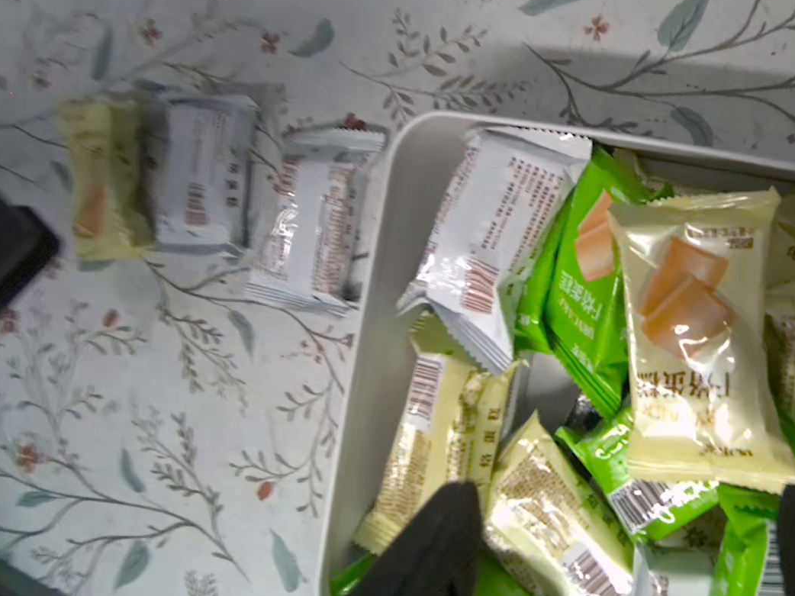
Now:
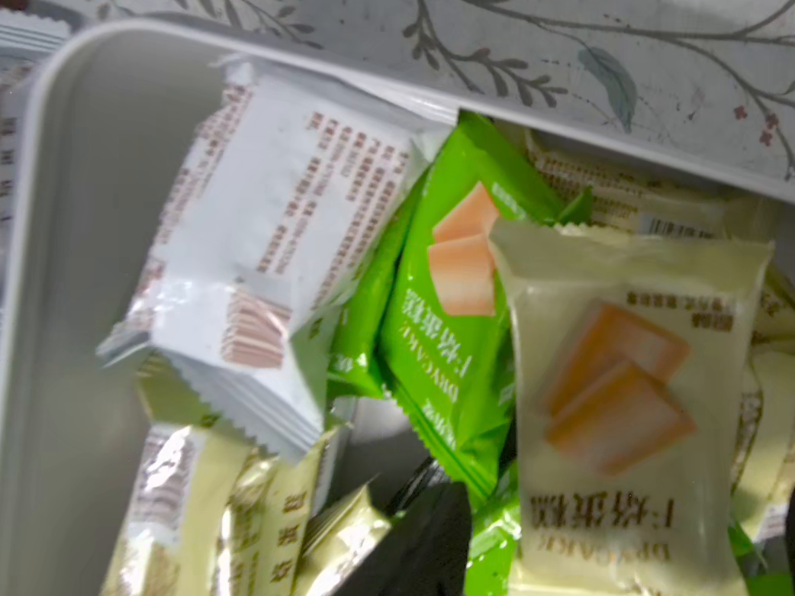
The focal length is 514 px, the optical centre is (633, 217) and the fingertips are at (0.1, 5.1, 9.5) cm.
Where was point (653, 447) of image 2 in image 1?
[711, 334]
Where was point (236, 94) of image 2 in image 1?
[472, 151]
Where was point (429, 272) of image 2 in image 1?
[575, 256]
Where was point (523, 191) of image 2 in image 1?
[628, 188]
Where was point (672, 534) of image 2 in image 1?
[731, 401]
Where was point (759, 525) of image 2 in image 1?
out of view
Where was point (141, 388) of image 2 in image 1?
[413, 338]
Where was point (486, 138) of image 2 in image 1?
[607, 163]
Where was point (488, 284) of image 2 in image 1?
[610, 253]
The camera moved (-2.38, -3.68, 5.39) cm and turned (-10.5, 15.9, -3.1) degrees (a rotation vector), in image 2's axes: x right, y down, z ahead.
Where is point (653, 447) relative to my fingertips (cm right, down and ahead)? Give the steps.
In image 1: (711, 334)
Lens distortion: small
With the camera's turn undone = (711, 334) rotated by (10.5, -15.9, 3.1) degrees = (563, 237)
Disparity in y = 237 - 447 = -210 px
Pixels from centre = 237 - 217 = 20 px
Depth = (focal length × move down - pixels from centre × move ahead) / disparity = (514 × (-3.68) - 20 × 5.39) / (-210) = (-1891.52 - 107.8) / (-210) = -1999.32 / (-210) = 9.5 cm
Right of the camera ≈ 0.4 cm
Down from the camera ≈ 4.0 cm
Offset = (right, down, depth) - fingertips = (0.4, 4.0, 9.5) - (0.1, 5.1, 9.5) = (0.3, -1.1, 0.0) cm
Would closing now pinch that exact spot? yes
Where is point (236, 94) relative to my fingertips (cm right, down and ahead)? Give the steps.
In image 1: (472, 151)
Lens distortion: small
With the camera's turn undone = (472, 151) rotated by (10.5, -15.9, 3.1) degrees = (290, 19)
Disparity in y = 19 - 94 = -75 px
Pixels from centre = 19 - 217 = -198 px
Depth = (focal length × move down - pixels from centre × move ahead) / disparity = (514 × (-3.68) - (-198) × 5.39) / (-75) = (-1891.52 - (-1067.22)) / (-75) = -824.3 / (-75) = 11.0 cm
Right of the camera ≈ -8.5 cm
Down from the camera ≈ -2.4 cm
Offset = (right, down, depth) - fingertips = (-8.5, -2.4, 11.0) - (0.1, 5.1, 9.5) = (-8.6, -7.5, 1.5) cm
Would closing now pinch that exact spot? no
